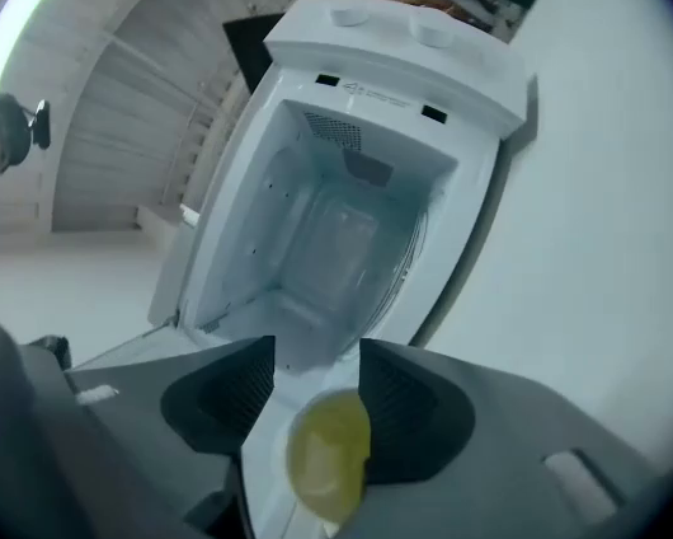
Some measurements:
Measure the straight-line distance from point (175, 209) to point (166, 173). [metres]
Answer:
~0.40 metres
Tell me if point (419, 129) is farther away than point (208, 135).
Answer:
nope
What is the distance between the camera and point (140, 268), in metres?
Answer:
~0.93 metres
Which is nearer to us in this shot, point (225, 106) or point (313, 73)?
Answer:
point (313, 73)
Determine whether point (175, 209) is positioned at a distance of less than 1 metre from the camera.
Answer:
nope
what's the real distance point (419, 129) to point (313, 73)
[metres]
Answer:
~0.12 metres
